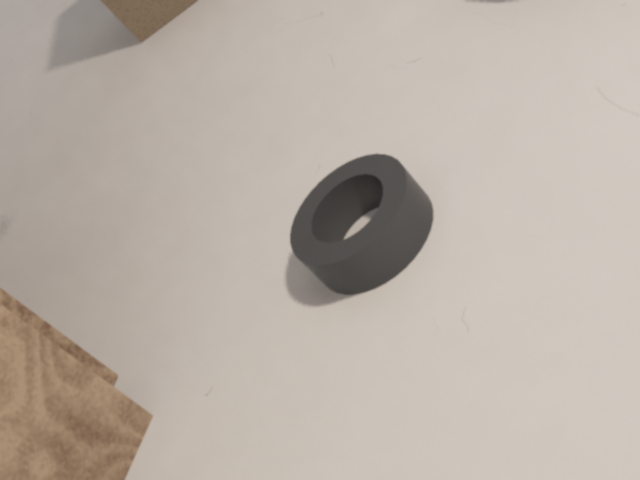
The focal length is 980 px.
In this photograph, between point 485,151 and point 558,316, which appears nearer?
point 558,316

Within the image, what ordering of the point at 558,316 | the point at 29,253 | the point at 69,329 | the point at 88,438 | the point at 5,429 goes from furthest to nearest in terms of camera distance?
the point at 29,253 > the point at 69,329 > the point at 88,438 > the point at 5,429 > the point at 558,316

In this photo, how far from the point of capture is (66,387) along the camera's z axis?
35.8 centimetres

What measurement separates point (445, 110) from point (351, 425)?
0.142 m

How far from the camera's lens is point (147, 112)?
57.1 cm

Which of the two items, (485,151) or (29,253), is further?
(29,253)

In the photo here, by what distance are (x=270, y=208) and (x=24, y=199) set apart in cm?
23.5

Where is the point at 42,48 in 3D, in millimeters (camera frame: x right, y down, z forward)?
(-218, -150, 767)

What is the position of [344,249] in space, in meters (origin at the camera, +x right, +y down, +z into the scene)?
(0.009, 0.003, 0.347)

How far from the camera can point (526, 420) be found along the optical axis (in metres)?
0.279

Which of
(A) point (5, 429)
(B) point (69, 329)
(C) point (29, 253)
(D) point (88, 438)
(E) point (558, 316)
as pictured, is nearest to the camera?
(E) point (558, 316)

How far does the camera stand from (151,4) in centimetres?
62.9

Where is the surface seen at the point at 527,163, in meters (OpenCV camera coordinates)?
(0.073, -0.027, 0.346)

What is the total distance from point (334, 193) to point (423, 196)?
37mm

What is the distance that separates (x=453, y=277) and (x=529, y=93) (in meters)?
0.085

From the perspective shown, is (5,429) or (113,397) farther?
(113,397)

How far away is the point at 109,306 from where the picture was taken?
459 millimetres

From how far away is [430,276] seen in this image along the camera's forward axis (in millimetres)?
340

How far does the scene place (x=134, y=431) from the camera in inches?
14.90

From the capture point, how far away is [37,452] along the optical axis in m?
0.345

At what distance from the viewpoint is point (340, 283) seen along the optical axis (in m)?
0.355

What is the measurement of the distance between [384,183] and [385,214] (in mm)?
16

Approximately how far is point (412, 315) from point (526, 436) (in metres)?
0.070
